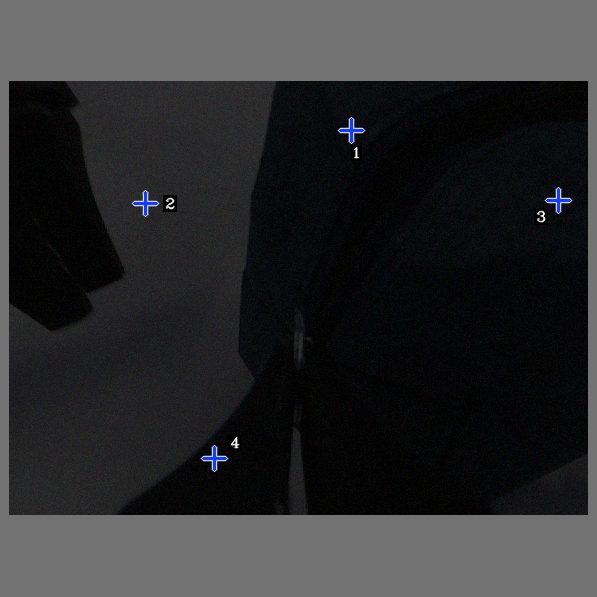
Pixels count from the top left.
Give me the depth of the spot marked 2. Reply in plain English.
The spot marked 2 has a depth from the camera of 15.6 inches.
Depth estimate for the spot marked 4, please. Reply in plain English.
The distance between the lens and the spot marked 4 is 2.7 inches.
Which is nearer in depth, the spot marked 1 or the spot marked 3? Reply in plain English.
Comparing the spot marked 1 with the spot marked 3, the nearer to the camera is the spot marked 3.
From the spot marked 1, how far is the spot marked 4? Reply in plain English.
The spot marked 1 and the spot marked 4 are 3.8 inches apart.
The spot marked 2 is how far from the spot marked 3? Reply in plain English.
The vector from the spot marked 3 to the spot marked 2 has a length of 14.2 inches.
